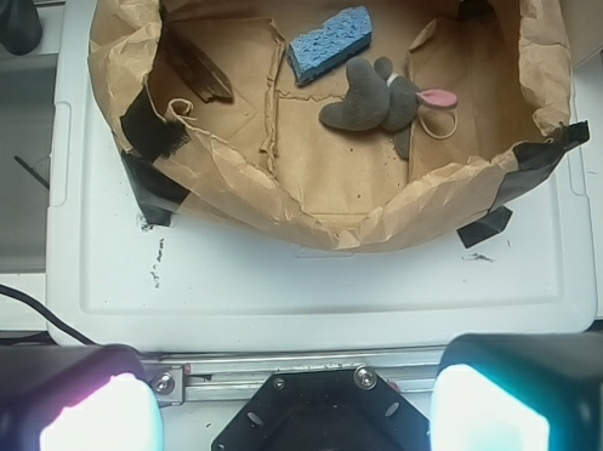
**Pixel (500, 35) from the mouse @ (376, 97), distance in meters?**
0.107 metres.

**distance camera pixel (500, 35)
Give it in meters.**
0.283 metres.

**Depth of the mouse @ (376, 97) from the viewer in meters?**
0.264 metres.

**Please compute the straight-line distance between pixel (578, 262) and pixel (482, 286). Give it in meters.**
0.077 metres.

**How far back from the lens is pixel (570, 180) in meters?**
0.298 metres.

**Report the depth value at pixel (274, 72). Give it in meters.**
0.298 metres.

